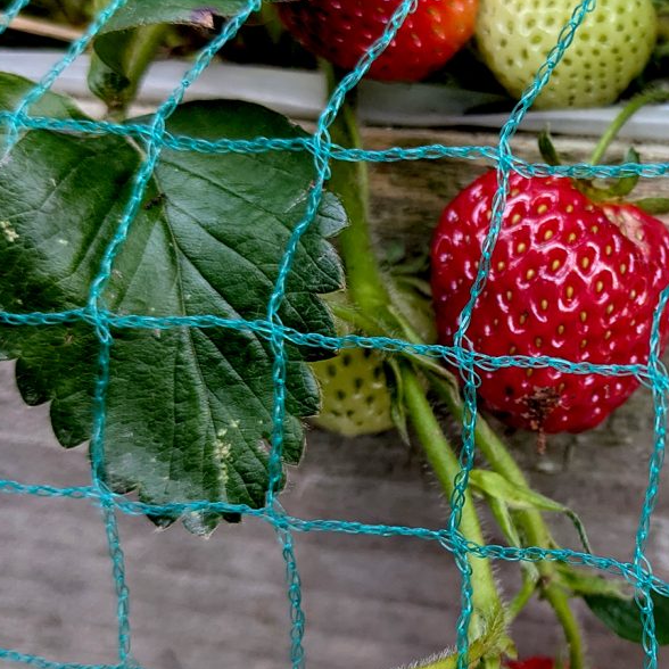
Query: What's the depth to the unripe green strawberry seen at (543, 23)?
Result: ~20.4 cm
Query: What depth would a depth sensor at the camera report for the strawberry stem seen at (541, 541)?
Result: ~20.2 cm
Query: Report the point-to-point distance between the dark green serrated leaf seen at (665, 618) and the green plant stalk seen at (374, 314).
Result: ~5.4 cm
